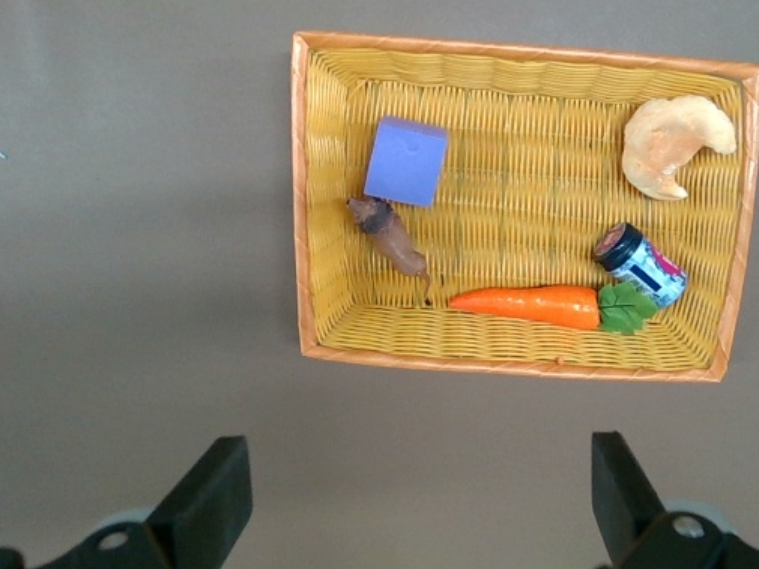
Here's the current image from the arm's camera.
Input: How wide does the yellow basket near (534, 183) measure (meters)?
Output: roughly 0.394 m
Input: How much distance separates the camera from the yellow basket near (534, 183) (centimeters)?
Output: roughly 55.5 cm
